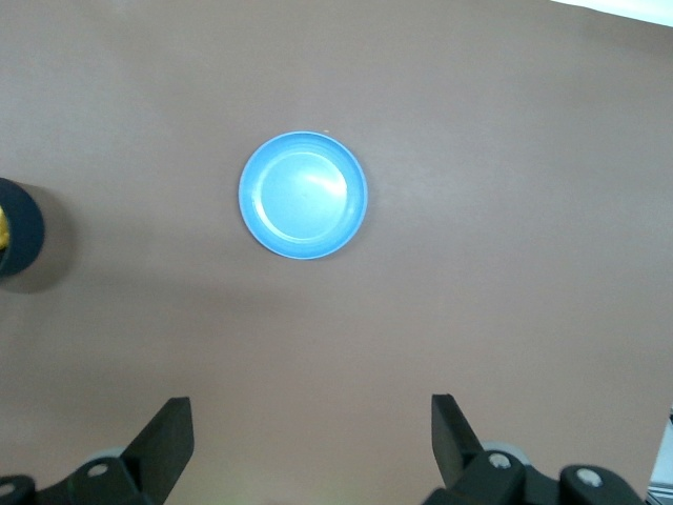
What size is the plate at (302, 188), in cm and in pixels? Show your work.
True span ~ 19.9 cm
Opposite edges: (239, 195), (367, 195)
Apparent span = 367 - 239 = 128 px
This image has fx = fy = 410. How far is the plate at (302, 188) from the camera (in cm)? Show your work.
Depth = focal length * true span / apparent span = 410 * 19.9 / 128 = 63.7 cm
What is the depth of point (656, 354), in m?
0.724
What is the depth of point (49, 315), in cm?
66.1
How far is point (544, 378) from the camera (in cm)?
72.0
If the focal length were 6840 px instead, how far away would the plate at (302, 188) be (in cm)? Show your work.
Depth = focal length * true span / apparent span = 6840 * 19.9 / 128 = 1063.4 cm
